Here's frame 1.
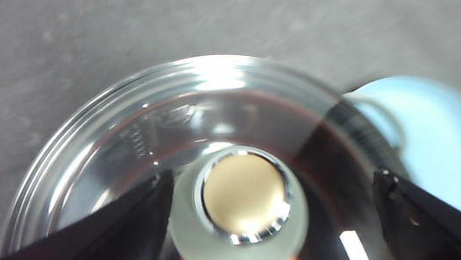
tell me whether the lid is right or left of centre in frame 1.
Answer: left
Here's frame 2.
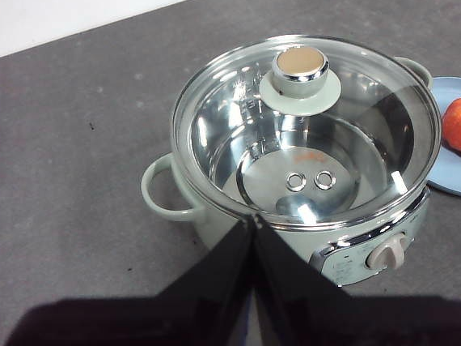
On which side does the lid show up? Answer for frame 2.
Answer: right
